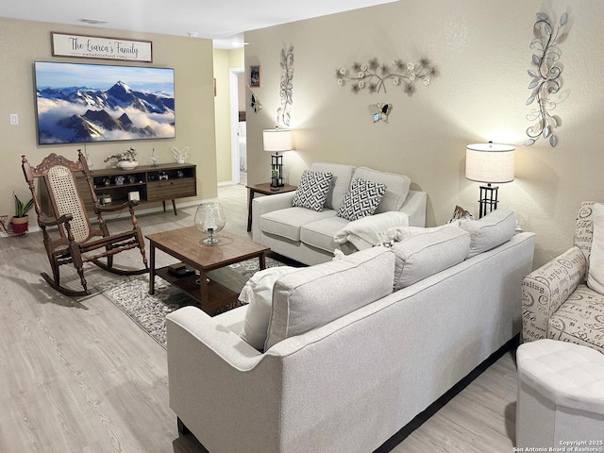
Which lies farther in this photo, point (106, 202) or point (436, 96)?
point (106, 202)

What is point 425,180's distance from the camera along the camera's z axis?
14.5 feet

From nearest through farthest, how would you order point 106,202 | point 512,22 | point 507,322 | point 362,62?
point 507,322
point 512,22
point 362,62
point 106,202

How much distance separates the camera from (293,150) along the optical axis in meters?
5.84

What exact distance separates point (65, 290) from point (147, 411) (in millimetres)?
1862

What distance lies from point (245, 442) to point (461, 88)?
333 cm

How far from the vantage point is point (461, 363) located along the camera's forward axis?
250 cm

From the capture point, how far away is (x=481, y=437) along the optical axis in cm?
227

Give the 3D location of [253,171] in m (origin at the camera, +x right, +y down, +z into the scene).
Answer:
(-0.65, -0.74, 6.48)

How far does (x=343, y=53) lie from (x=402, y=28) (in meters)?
0.76

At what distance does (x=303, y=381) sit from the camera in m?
1.64

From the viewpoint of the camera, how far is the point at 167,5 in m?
4.61

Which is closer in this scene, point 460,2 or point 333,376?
point 333,376

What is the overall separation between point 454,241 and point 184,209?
5177 millimetres

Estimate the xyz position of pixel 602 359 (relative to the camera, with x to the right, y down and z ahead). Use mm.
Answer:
(1311, 578, 2119)

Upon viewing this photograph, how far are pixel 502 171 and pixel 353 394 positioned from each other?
7.63ft

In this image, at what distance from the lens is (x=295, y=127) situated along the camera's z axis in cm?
573

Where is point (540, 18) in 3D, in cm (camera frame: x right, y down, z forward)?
(168, -147, 343)

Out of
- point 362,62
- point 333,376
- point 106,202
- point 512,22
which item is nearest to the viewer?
point 333,376

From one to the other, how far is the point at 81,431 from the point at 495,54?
3.70 m

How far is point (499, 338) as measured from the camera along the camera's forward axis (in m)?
2.82

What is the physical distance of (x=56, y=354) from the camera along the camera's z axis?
3.00 meters

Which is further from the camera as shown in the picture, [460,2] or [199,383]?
[460,2]
